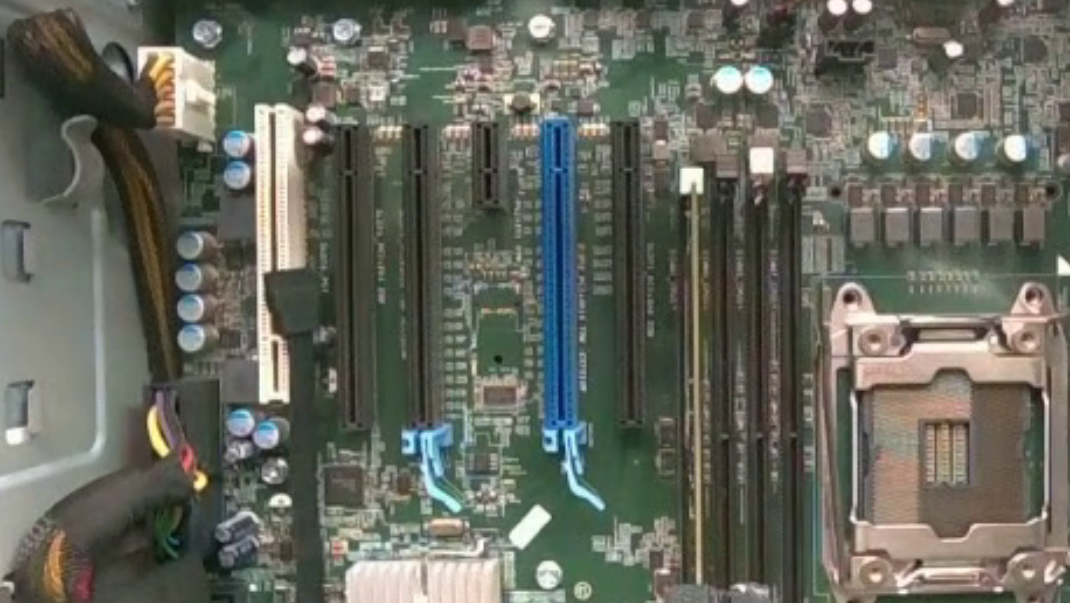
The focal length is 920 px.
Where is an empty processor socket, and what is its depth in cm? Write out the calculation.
Pixel: (947, 454)
Opposite edges: (941, 316), (948, 592)
Size in pixels = sqrt((948 - 941)**2 + (592 - 316)**2) = 276 px
Real size ~ 8.3 cm
Depth = focal length * real size / size in pixels = 920 * 8.3 / 276 = 27.7 cm
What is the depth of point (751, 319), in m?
0.275
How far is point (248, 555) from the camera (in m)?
0.274
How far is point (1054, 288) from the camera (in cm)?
28.0
